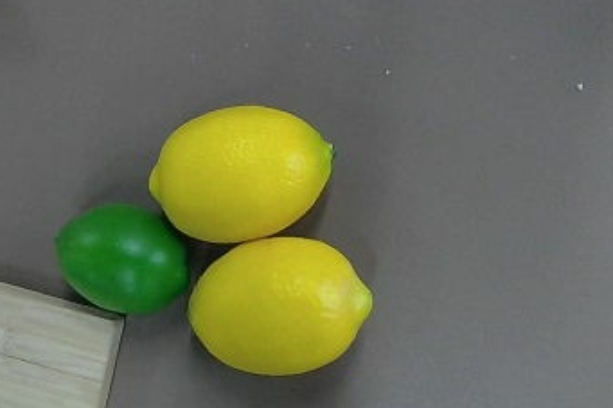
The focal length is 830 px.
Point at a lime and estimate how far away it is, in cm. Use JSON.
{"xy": [119, 257], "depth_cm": 40.7}
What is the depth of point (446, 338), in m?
0.426
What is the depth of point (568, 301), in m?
0.418
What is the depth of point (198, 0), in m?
0.457
